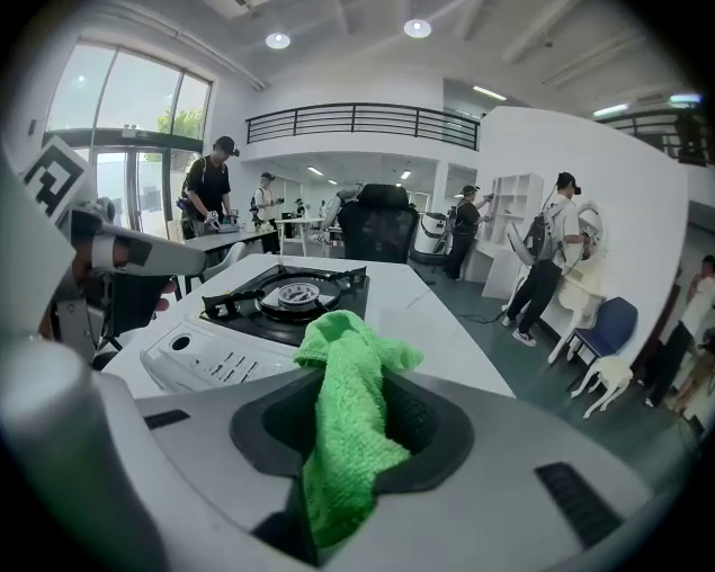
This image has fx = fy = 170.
Of the two, the spot at pixel (505, 320) and the spot at pixel (355, 148), which is closest to the camera?
The spot at pixel (505, 320).
Which is more close to camera, the spot at pixel (489, 208) or the spot at pixel (445, 256)?
The spot at pixel (489, 208).
How far does the spot at pixel (255, 256) lie from the point of view of this shot?
0.66 m.
Find the depth of the spot at pixel (435, 168).
3.63 m.
Report the depth value at the spot at pixel (367, 168).
4.58 m.
